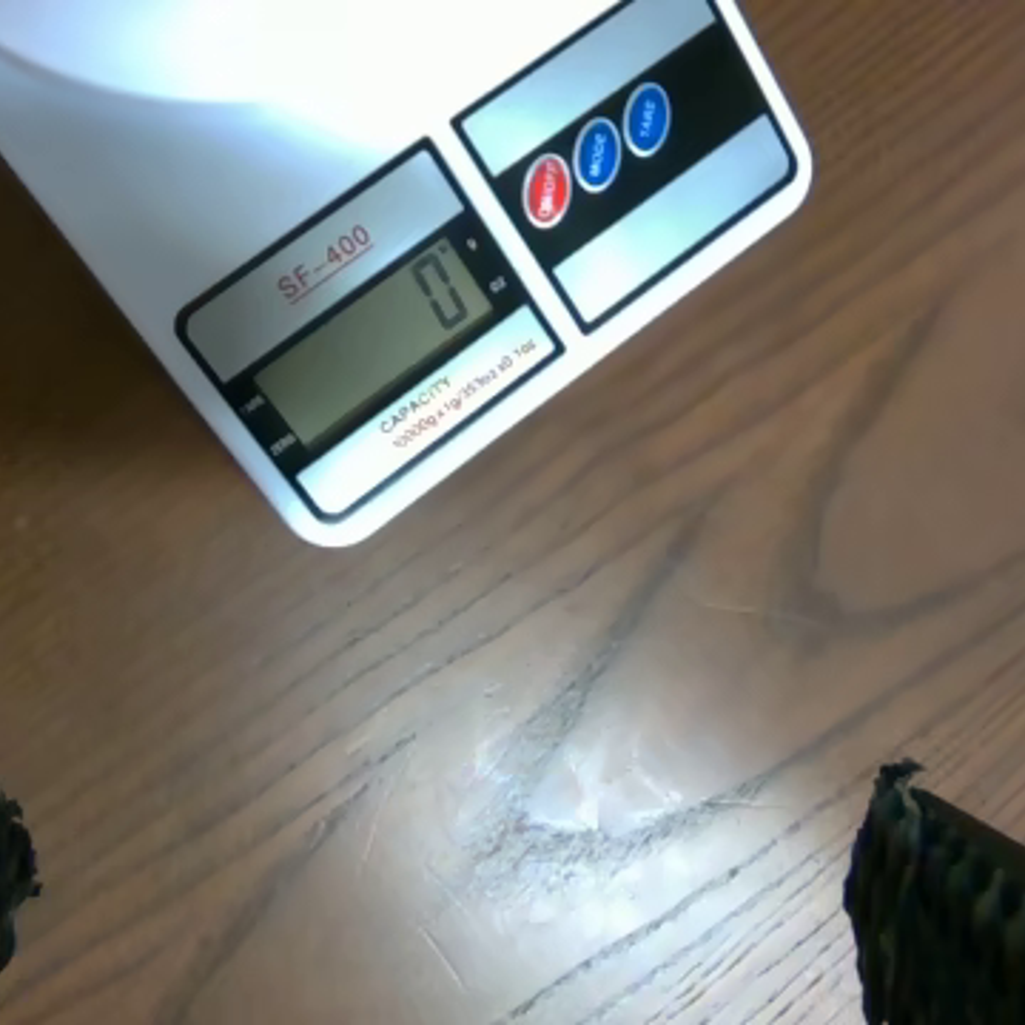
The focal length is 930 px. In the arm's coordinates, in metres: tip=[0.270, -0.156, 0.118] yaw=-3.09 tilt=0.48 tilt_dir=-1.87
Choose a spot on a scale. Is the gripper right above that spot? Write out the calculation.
Scale: pixel (391, 197)
Going straight down, the gripper lands at: (347, 650)
Error right in the image ≈ 0.006 m
Error up in the image ≈ 0.100 m
Image right, in the arm's axes = (cos(yaw), sin(yaw)) = (cos(-3.09), sin(-3.09)) = (-0.999, -0.052)
Image up, in the arm's axes = (-sin(yaw), cos(yaw)) = (0.052, -0.999)
Move = error right × image right + error up × image up = 0.006 × (-0.999, -0.052) + 0.100 × (0.052, -0.999) = (-0.001, -0.100) m
Goal = tip + move = (0.270, -0.156) + (-0.001, -0.100) = (0.269, -0.256) m
Distance to move = √((-0.001)² + (-0.100)²) = 0.100 m
Lined up (within 0.02 m)? 0.100 ≥ 0.02, so no
